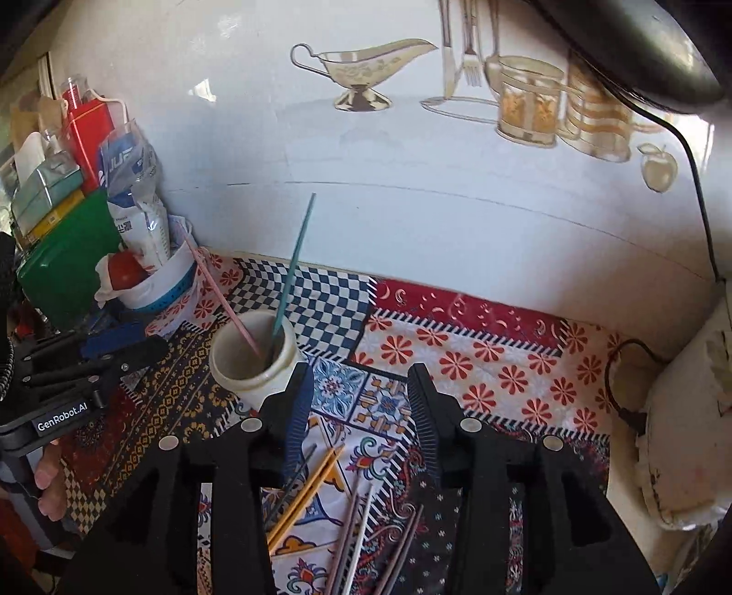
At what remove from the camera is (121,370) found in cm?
12.4

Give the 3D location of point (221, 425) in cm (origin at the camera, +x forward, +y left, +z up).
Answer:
(29.2, 16.6, -15.0)

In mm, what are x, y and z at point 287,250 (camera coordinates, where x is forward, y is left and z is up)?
(402, 104, 76)

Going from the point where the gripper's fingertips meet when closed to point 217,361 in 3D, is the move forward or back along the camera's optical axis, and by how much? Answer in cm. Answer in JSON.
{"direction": "forward", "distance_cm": 12.2}

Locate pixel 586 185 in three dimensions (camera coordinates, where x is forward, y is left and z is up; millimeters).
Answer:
(171, -201, 103)

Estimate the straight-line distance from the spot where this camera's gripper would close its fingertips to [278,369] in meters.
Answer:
0.129

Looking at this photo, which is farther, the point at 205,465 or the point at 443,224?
the point at 443,224

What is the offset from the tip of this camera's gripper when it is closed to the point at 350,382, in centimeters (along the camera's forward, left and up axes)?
(18.8, 1.0, -5.6)

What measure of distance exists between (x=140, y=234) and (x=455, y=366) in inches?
18.42

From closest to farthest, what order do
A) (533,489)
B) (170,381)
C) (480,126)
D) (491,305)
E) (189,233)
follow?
(533,489), (480,126), (491,305), (170,381), (189,233)

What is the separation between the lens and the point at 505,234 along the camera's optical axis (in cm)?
24.9

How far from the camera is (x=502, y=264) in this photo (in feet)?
0.906

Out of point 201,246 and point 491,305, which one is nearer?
point 491,305

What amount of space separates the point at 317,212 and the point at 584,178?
0.963 feet

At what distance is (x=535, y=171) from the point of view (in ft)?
0.625

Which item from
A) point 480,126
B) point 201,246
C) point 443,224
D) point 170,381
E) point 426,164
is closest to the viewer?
point 480,126

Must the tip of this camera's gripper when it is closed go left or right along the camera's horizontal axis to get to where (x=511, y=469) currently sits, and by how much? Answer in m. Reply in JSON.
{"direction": "right", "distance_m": 0.042}

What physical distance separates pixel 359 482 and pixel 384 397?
0.098 metres

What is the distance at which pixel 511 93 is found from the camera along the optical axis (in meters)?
0.151

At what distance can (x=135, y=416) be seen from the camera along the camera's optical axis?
29.8 centimetres

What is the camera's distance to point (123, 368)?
125 millimetres

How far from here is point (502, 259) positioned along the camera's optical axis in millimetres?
271

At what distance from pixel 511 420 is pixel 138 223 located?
0.546m

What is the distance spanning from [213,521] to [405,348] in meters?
0.308

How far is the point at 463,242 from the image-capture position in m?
0.279

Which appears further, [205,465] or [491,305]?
[491,305]

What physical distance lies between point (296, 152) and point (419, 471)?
357mm
